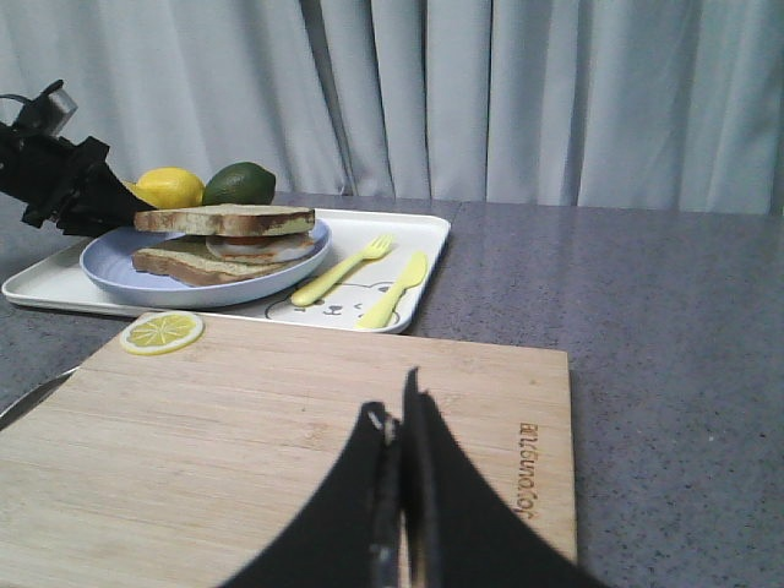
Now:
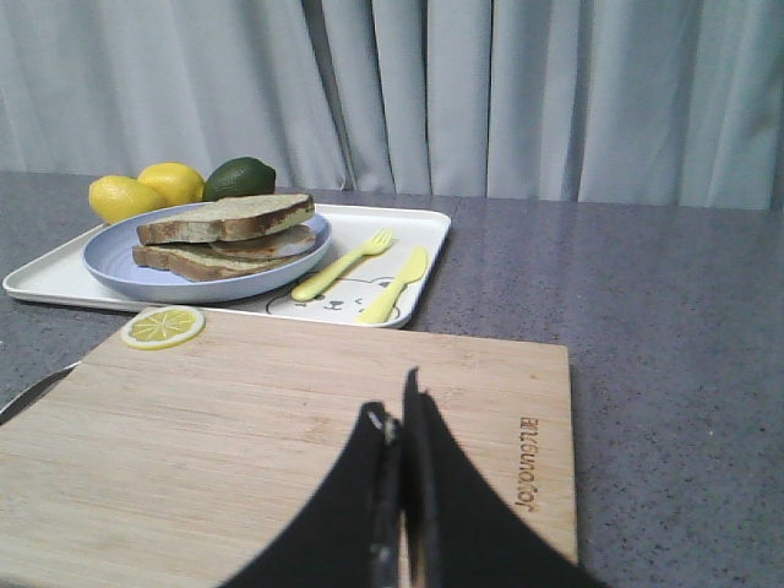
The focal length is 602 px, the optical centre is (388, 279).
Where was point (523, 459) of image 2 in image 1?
[523, 466]
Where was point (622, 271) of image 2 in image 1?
[622, 276]
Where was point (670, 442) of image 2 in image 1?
[670, 448]
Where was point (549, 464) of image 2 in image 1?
[549, 471]
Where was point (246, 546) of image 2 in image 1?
[245, 554]
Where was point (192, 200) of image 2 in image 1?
[192, 204]
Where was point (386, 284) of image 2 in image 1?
[385, 289]
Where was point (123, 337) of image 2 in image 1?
[121, 342]
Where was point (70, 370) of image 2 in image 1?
[68, 376]
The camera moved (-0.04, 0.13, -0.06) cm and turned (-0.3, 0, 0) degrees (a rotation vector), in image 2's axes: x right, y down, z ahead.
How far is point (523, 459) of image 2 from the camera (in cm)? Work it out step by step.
Match in image 1: (523, 466)
Lens distortion: small
With the camera's turn undone = (523, 466) rotated by (0.3, 0, 0) degrees = (523, 463)
Parallax in y = 463 − 459 = 4 px, too small to triangulate
Depth by eye ≈ 31.9 cm
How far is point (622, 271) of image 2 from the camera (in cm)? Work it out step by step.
Match in image 1: (622, 276)
Lens distortion: small
With the camera's turn undone = (622, 276) rotated by (0.3, 0, 0) degrees = (622, 273)
Parallax in y = 273 − 271 = 2 px, too small to triangulate
Depth by eye ≈ 56.5 cm
